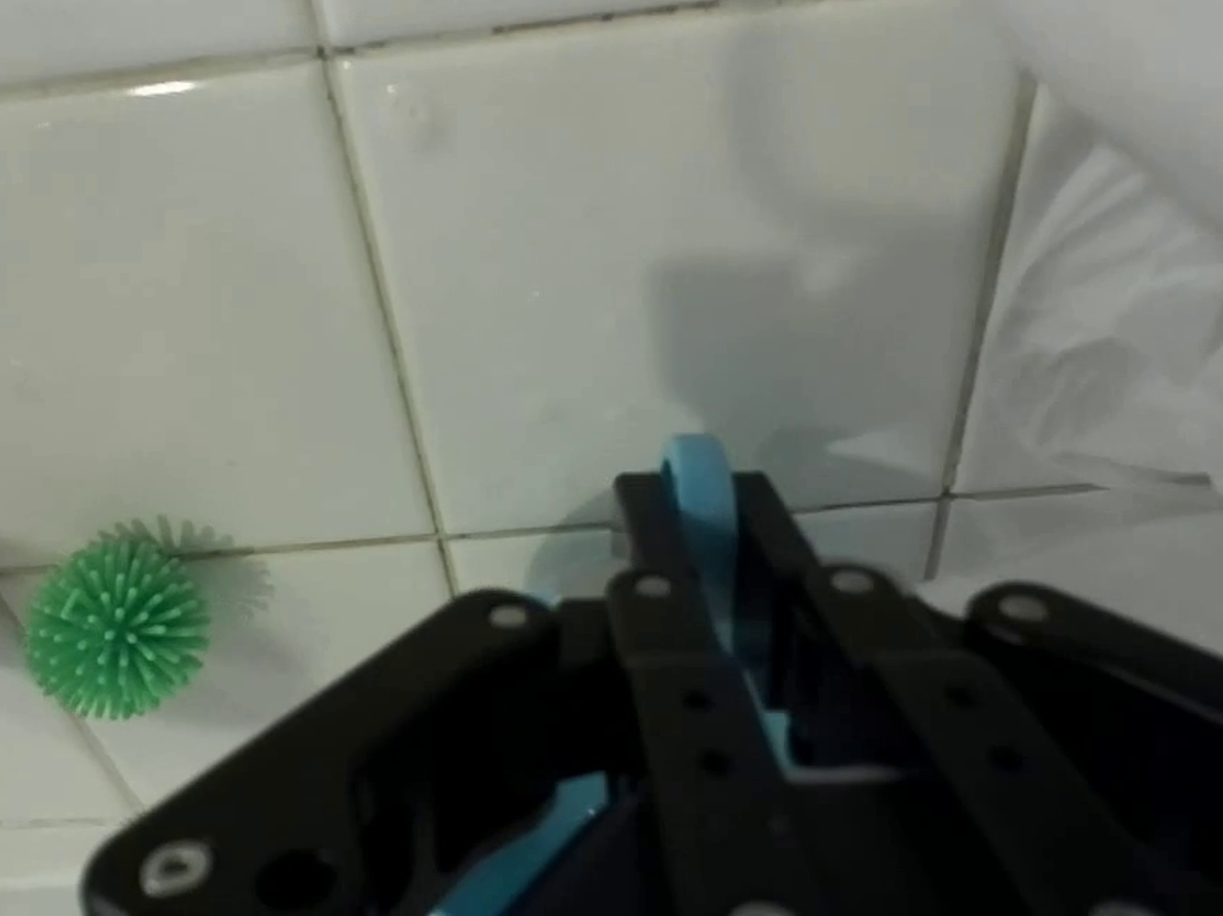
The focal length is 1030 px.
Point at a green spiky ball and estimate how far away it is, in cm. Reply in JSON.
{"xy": [117, 622], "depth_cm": 21.3}
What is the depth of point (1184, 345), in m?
0.18
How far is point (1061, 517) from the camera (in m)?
0.23
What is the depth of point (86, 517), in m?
0.23
